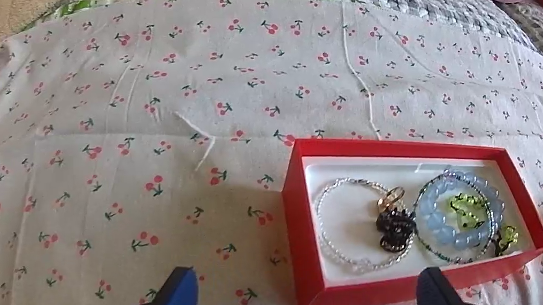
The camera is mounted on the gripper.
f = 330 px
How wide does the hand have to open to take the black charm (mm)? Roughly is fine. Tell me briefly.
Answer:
About 19 mm across.
